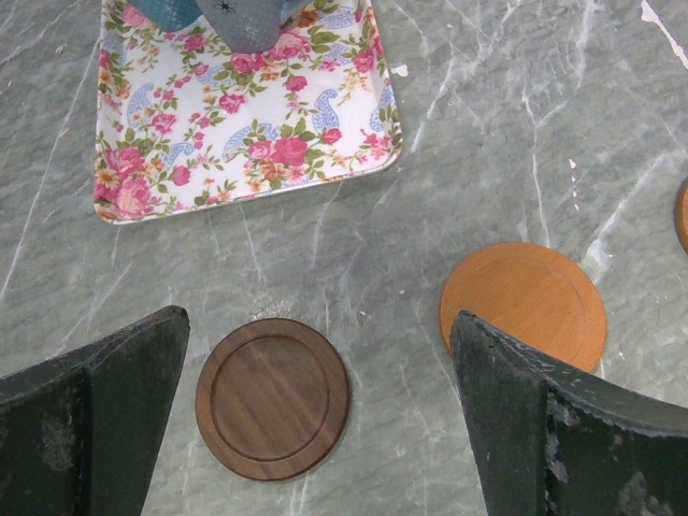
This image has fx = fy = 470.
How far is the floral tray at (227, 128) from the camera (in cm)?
34.9
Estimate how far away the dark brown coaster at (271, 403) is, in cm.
25.9
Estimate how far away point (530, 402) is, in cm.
8.7
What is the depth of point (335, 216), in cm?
30.4
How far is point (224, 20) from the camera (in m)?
0.321
